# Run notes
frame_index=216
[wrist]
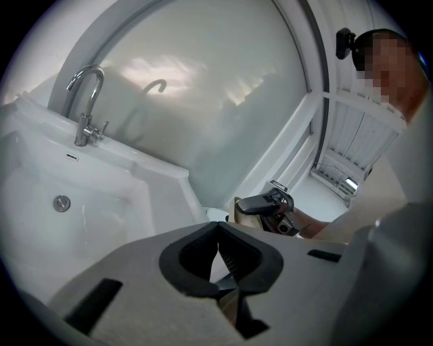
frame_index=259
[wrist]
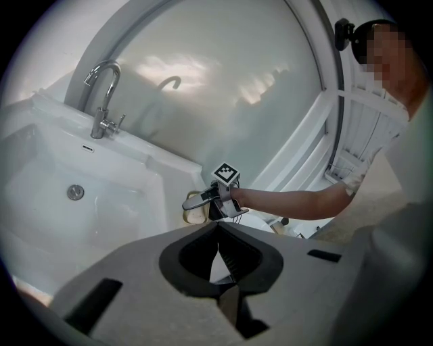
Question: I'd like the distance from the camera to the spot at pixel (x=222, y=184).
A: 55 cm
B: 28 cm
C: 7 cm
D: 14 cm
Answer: B

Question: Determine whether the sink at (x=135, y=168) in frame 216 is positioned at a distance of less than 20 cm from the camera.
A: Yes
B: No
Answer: B

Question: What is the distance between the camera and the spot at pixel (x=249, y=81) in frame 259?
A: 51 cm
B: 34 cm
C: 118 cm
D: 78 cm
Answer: A

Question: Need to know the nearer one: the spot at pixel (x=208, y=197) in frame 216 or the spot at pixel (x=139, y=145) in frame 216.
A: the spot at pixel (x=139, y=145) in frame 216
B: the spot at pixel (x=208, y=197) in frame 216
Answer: A

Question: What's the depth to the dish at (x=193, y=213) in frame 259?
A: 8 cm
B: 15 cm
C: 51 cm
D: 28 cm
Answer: D

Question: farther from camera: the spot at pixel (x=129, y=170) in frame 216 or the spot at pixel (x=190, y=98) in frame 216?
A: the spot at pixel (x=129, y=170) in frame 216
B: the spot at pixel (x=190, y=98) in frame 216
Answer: B

